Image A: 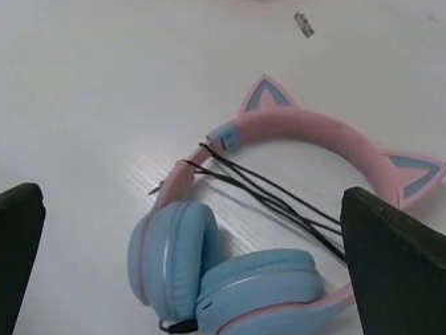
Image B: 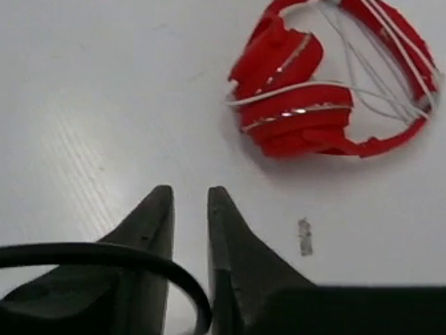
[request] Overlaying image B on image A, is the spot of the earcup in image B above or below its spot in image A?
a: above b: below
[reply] a
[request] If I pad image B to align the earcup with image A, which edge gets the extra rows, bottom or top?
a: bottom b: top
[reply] b
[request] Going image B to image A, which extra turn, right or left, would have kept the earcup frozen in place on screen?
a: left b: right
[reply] a
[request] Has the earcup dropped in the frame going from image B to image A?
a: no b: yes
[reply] b
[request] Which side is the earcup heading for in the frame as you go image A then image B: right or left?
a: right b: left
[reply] a
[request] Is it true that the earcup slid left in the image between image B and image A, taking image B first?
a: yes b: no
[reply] a
